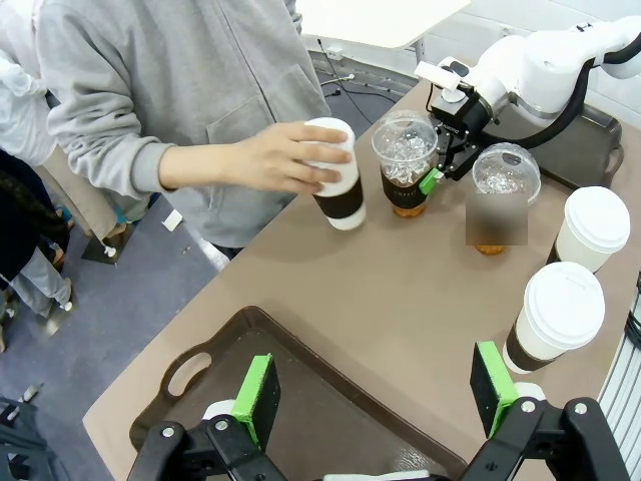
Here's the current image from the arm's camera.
Tell me the distance from the viewpoint to pixel (176, 362). 48.3 centimetres
Pixel (47, 374) or pixel (448, 447): which one is nearer the camera? Pixel (448, 447)
what depth is pixel (111, 129) at 43.8 centimetres
Is pixel (34, 351) more than 80 centimetres from where the picture was taken? Yes
How far do you reckon pixel (111, 129) is from pixel (448, 447)? 61.5 centimetres
